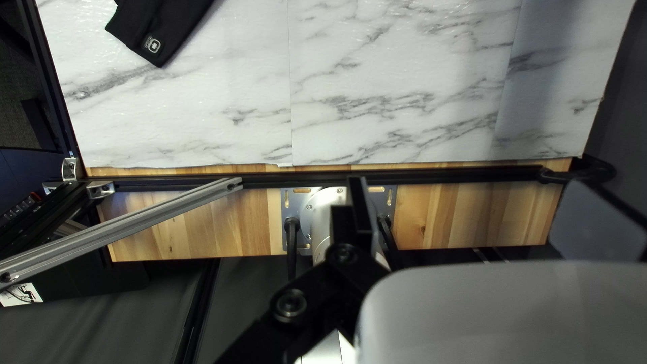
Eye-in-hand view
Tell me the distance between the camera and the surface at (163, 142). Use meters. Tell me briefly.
Roughly 0.514m.
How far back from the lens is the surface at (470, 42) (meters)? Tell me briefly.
Maybe 0.481m.
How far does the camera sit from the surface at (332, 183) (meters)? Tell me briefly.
Somewhere near 0.549m.
